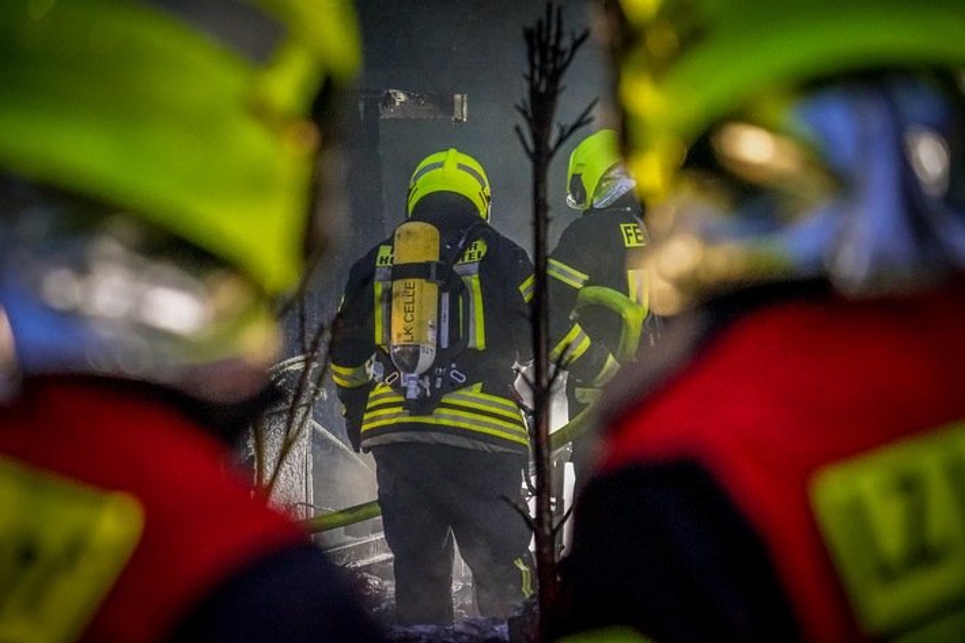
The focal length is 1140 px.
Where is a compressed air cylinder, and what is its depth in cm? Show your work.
Position in the image: (413, 303)
Opposite edges: (411, 396), (416, 222)
Size in the image = √((416 - 411)² + (396 - 222)²) = 174 px
True size ≈ 56.5 cm
Distance from the camera = focal length × true size / size in the image = 1140 × 56.5 / 174 = 370.2 cm
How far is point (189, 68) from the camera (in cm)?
168.4
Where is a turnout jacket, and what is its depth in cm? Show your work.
Position in the image: (476, 362)
Opposite edges: (405, 441), (479, 218)
Size in the image = √((479 - 405)² + (441 - 218)²) = 235 px
True size ≈ 77.4 cm
Distance from the camera = focal length × true size / size in the image = 1140 × 77.4 / 235 = 375.5 cm
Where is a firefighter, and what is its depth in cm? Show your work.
Position in the image: (446, 393)
Opposite edges: (430, 157), (450, 621)
Size in the image = √((450 - 430)² + (621 - 157)²) = 464 px
True size ≈ 153.2 cm
Distance from the camera = focal length × true size / size in the image = 1140 × 153.2 / 464 = 376.4 cm
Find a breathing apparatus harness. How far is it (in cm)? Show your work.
Position in the image: (426, 316)
Opposite edges: (420, 413), (431, 224)
Size in the image = √((431 - 420)² + (413 - 224)²) = 189 px
True size ≈ 61.5 cm
Distance from the camera = focal length × true size / size in the image = 1140 × 61.5 / 189 = 371.0 cm
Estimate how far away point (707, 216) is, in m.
1.765
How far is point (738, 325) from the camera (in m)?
1.697
